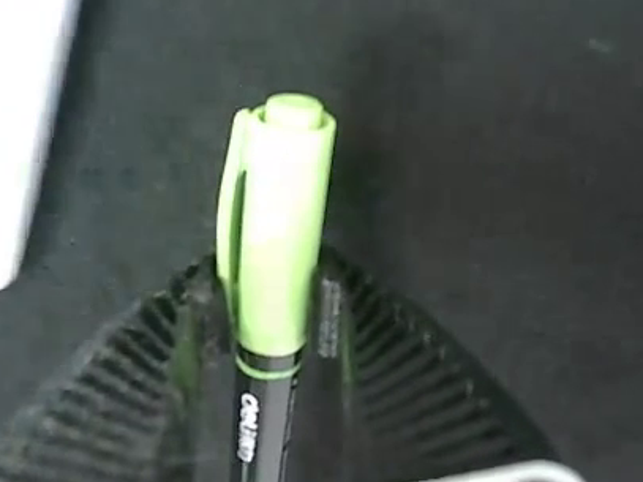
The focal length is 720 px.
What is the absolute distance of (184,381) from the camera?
0.340 feet

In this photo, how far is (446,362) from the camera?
104 millimetres

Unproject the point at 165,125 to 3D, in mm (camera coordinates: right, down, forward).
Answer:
(-29, -21, 132)

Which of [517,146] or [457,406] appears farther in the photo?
[517,146]

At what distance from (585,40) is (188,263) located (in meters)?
0.086

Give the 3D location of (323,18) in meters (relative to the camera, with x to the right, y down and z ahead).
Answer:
(0.000, -0.039, 0.122)

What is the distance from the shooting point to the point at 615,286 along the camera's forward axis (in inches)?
5.87

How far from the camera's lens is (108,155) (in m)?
0.135

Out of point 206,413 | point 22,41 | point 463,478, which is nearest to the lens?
point 463,478

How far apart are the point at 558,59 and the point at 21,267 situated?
111mm

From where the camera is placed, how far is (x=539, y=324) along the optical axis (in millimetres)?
154

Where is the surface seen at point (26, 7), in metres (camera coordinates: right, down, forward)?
(-0.048, -0.038, 0.114)

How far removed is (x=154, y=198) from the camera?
0.139 m

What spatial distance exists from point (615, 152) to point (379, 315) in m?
0.057

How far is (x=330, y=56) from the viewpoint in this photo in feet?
0.412

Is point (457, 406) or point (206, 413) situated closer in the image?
point (457, 406)

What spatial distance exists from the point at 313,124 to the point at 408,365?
0.127ft

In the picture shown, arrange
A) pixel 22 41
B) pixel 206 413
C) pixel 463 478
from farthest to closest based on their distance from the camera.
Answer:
1. pixel 206 413
2. pixel 22 41
3. pixel 463 478

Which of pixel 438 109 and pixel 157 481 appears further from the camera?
pixel 438 109

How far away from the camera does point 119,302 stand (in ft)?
0.494

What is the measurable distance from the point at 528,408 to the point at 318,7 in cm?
10.0

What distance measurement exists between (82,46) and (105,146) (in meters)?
0.019

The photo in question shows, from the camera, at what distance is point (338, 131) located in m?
0.133
